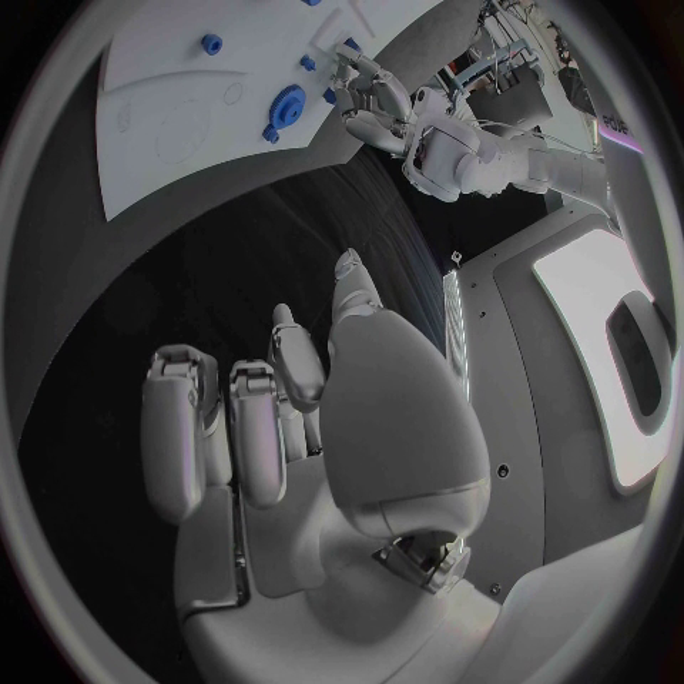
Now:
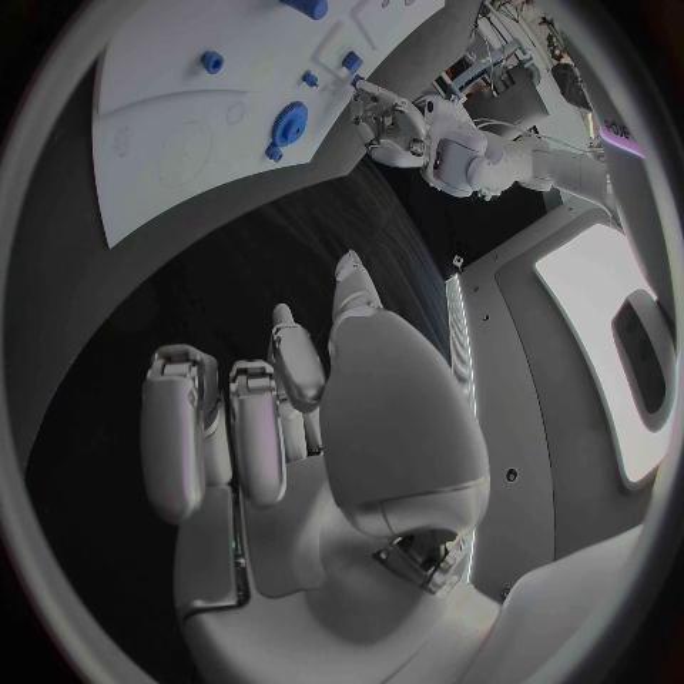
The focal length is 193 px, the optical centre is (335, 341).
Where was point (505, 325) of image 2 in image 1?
[501, 323]
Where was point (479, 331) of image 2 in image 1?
[475, 327]
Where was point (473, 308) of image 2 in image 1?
[470, 304]
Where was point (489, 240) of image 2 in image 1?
[488, 237]
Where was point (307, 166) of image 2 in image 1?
[305, 150]
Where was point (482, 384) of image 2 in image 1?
[477, 380]
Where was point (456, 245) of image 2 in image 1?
[454, 240]
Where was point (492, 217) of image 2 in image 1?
[492, 214]
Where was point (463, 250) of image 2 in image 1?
[461, 245]
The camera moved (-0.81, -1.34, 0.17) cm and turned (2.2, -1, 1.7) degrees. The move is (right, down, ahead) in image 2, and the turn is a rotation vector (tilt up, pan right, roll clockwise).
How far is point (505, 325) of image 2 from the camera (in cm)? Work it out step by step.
Same point in image 1: (501, 323)
Lens distortion: too large to triangulate
Depth by eye: about 159.6 cm
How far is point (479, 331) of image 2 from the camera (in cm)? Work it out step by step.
Same point in image 1: (475, 327)
Lens distortion: too large to triangulate
Depth by eye: about 188.7 cm
